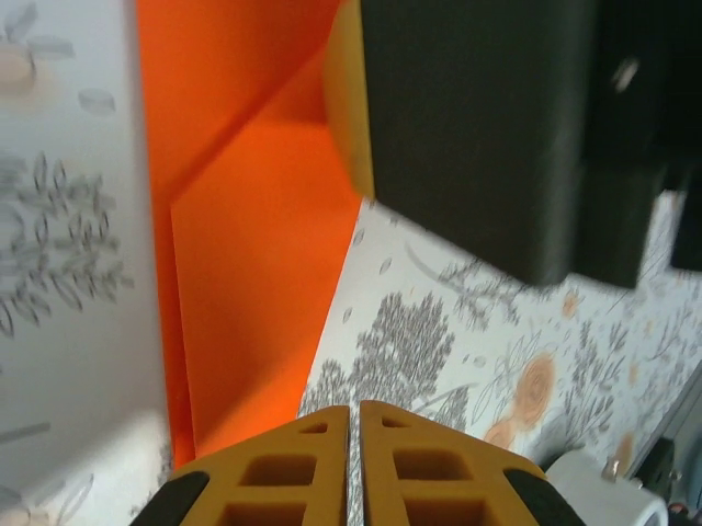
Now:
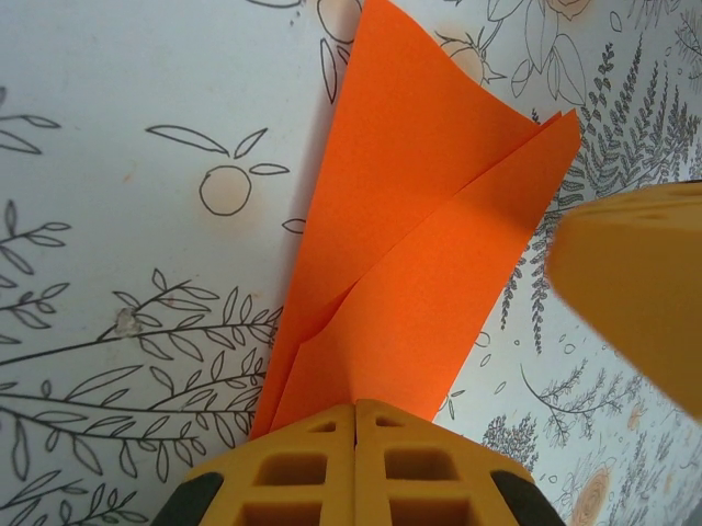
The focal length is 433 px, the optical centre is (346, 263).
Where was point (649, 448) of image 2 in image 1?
[599, 337]
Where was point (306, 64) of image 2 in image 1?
out of view
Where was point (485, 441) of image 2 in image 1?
[381, 319]
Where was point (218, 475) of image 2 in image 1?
on the gripper
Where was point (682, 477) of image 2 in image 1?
[650, 369]
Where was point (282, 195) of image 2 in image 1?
[73, 71]
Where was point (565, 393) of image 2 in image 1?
[472, 275]
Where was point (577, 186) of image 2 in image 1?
hidden
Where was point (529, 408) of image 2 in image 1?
[429, 286]
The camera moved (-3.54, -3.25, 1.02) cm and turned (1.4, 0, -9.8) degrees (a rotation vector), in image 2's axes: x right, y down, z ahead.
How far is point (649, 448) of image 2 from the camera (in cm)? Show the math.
In image 1: (599, 337)
Lens distortion: small
With the camera's turn undone = (599, 337) rotated by (-1.4, 0, 9.8) degrees = (583, 390)
Shift in x = 583 - 649 = -66 px
Pixels from centre = 583 - 346 = 237 px
Depth = (focal length * move right - pixels from centre * move ahead) / shift = (433 * (-3.54) - 237 * 1.02) / (-66) = (-1532.82 - 241.74) / (-66) = -1774.56 / (-66) = 26.9 cm
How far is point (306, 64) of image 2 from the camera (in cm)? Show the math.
In image 1: out of view, so can't triangulate
Depth ≈ 7.2 cm
